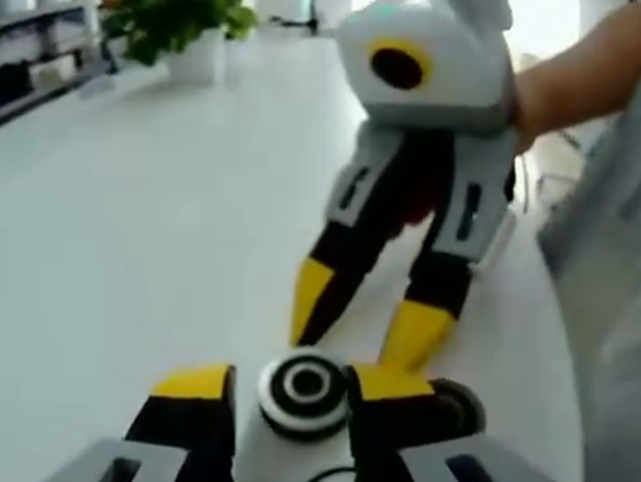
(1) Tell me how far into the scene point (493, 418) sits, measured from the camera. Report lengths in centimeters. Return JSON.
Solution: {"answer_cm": 13.1}
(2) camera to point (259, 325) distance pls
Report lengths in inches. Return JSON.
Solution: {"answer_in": 6.9}
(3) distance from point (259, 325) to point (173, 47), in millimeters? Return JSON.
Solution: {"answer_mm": 654}
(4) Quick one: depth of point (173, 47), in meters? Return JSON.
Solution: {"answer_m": 0.564}
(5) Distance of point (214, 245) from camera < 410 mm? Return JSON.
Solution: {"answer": true}
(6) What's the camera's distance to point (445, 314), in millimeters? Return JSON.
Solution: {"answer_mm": 123}
